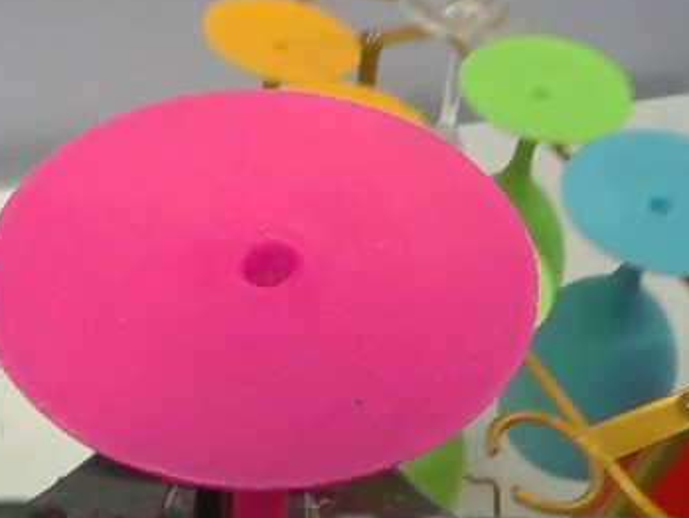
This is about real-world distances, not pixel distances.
- point-to-point distance pixel (508, 283)–pixel (429, 159): 0.03 m
- pixel (137, 18) depth (from camera): 0.73 m
- pixel (224, 74) camera distance: 0.81 m
- sensor-to-pixel (249, 356) distance: 0.09 m
- pixel (314, 256) z distance from camera: 0.10 m
- depth to pixel (508, 283): 0.10 m
- depth to pixel (429, 159): 0.12 m
